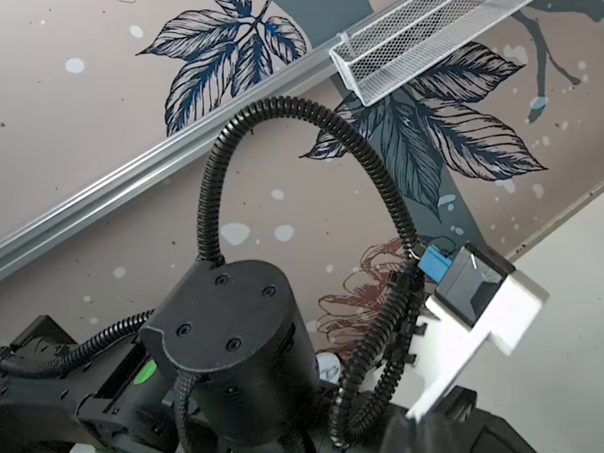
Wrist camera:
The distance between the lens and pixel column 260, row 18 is 59.4 cm.
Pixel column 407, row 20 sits 57.7 cm from the camera.
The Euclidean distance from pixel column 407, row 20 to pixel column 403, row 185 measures 22.0 cm.
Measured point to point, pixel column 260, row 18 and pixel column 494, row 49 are 31.6 cm apart.
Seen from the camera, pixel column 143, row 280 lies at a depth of 69.2 cm.
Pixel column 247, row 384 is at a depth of 23.9 cm.
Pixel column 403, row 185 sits 71.0 cm from the camera.
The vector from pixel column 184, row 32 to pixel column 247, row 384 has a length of 44.9 cm.
